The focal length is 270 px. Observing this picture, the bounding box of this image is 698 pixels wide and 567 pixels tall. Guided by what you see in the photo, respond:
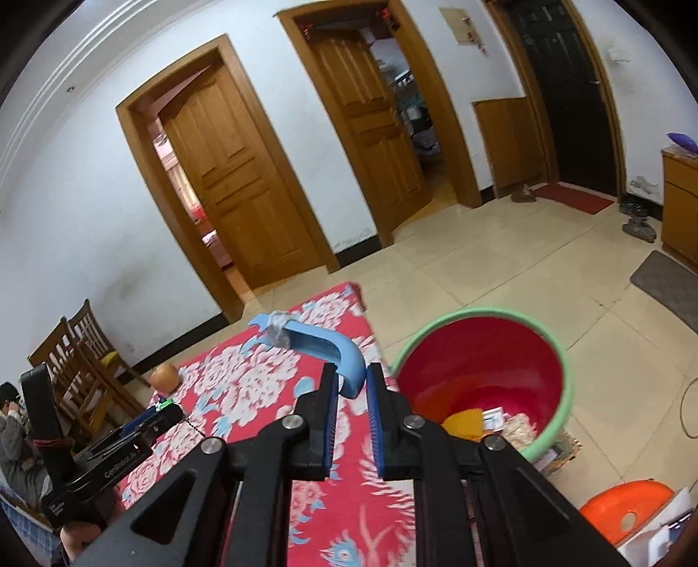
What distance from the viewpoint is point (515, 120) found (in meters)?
1.61

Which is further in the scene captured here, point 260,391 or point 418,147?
point 418,147

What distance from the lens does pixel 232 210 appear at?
1.96 m

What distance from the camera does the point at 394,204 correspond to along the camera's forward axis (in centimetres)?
220.2

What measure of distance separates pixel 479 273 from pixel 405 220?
3.905 feet

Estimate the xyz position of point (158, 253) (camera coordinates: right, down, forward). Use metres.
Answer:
(-1.430, -0.371, 1.600)

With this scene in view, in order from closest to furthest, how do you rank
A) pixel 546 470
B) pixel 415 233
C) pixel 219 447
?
1. pixel 219 447
2. pixel 546 470
3. pixel 415 233

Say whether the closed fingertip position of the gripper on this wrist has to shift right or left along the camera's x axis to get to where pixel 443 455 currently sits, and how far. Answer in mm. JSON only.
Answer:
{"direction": "right", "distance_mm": 24}

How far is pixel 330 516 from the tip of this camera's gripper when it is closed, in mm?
178

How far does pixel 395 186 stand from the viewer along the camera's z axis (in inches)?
85.93

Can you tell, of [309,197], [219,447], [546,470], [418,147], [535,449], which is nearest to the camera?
[219,447]

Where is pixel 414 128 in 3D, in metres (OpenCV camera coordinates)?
(1.081, -2.953, 3.719)

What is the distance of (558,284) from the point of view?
975 millimetres

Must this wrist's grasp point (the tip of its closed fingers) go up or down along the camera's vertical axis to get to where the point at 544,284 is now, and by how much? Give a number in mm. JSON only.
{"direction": "up", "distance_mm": 125}

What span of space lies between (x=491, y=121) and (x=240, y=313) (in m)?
2.65

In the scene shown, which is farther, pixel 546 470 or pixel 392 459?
pixel 546 470

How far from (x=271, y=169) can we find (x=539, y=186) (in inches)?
94.07

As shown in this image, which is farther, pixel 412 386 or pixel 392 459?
pixel 412 386

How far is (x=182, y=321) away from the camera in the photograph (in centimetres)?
189.7

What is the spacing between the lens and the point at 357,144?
1.66 metres

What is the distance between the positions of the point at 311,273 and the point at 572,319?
1.84 metres

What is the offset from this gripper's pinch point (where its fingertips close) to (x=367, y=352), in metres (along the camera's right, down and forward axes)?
(0.023, 0.031, 0.235)

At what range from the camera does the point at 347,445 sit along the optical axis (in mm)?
258

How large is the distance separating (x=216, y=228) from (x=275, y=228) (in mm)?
577

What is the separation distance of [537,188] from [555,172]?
36.0 cm

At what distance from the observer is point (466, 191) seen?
6.524 ft

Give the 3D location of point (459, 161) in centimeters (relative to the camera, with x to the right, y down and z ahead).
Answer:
(90.0, -116.9, 185.5)
